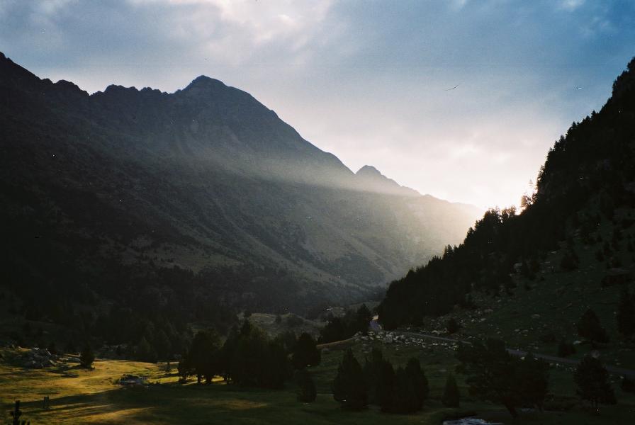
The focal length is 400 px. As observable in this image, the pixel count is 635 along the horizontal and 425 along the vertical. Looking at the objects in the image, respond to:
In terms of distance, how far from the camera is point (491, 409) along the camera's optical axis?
5138 cm

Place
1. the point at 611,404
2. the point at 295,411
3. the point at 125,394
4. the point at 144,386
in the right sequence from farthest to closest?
the point at 144,386 > the point at 125,394 > the point at 295,411 > the point at 611,404

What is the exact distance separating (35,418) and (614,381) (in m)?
70.2

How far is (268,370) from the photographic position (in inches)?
2992

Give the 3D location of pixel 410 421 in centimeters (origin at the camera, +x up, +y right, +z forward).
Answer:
(-2488, 1111, 4744)

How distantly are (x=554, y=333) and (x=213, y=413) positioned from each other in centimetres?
6026

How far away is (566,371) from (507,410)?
14.5 metres

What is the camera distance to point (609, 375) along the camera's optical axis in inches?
1999

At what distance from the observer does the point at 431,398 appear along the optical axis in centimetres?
5841

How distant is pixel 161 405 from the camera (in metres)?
55.2

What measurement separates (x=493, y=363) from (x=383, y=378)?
16016 mm

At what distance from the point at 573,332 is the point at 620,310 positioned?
11.8 m

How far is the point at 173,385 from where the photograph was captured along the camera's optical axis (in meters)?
79.9

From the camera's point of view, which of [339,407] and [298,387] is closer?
[339,407]

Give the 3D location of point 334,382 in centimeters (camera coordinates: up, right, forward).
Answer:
(-2487, 254, 5831)

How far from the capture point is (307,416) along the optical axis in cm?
4919

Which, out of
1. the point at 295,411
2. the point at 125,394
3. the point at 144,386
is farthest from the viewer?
the point at 144,386

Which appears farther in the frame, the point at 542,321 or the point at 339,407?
the point at 542,321

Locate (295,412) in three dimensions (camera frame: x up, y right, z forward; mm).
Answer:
(-25628, -2858, 50938)

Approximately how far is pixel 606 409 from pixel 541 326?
35.9m

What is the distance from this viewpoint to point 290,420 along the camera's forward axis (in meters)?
46.4

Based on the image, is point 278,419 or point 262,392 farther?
point 262,392

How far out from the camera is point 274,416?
1906 inches
